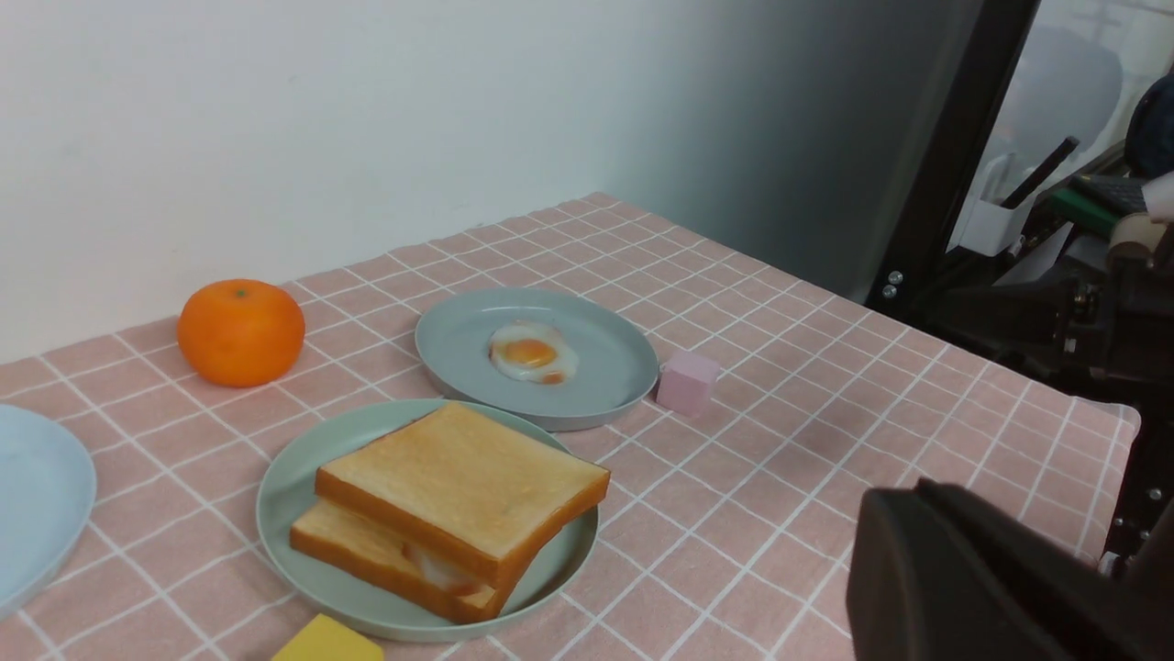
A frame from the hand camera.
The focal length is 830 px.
- Determine which object is narrower in real life: the pink cube near [691, 373] or the orange near [242, 322].
- the pink cube
- To be horizontally centred in the wrist-camera photo, does the orange near [242, 322] need to move right or left?
- right
- Using the pink cube near [691, 373] as the anchor, say whether the orange near [242, 322] is right or left of it in the image.
- left
